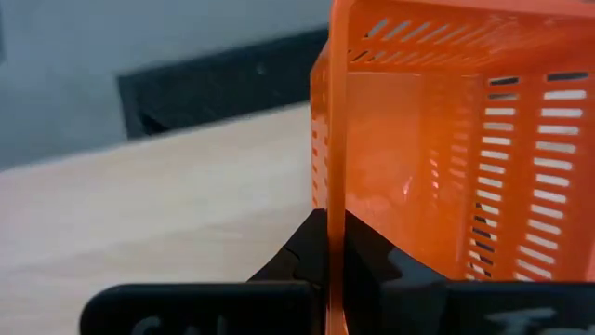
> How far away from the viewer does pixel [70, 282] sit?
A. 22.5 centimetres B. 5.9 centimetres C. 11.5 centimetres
A
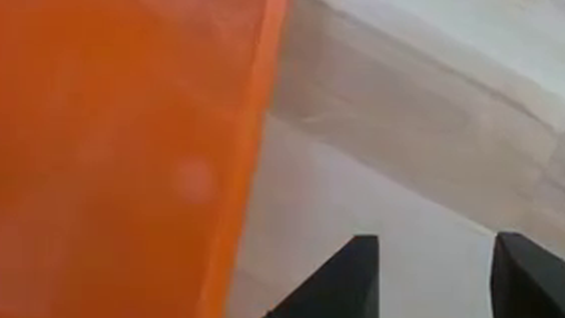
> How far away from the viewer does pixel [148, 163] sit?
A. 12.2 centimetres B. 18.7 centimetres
B
